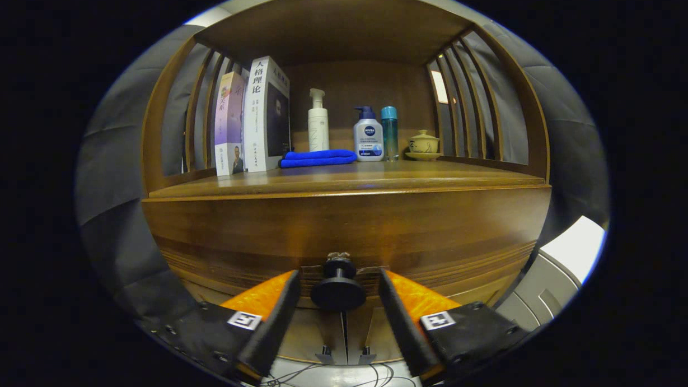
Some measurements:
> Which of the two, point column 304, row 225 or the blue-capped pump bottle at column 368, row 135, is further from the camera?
blue-capped pump bottle at column 368, row 135
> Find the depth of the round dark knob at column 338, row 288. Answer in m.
0.112
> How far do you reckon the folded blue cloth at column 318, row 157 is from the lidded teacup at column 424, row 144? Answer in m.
0.236
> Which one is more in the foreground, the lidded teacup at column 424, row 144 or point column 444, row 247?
point column 444, row 247
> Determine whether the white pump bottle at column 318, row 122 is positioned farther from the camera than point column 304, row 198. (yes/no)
yes
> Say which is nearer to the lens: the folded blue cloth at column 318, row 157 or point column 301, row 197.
point column 301, row 197
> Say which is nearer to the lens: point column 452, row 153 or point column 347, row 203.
point column 347, row 203
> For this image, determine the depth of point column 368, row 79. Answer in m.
0.419
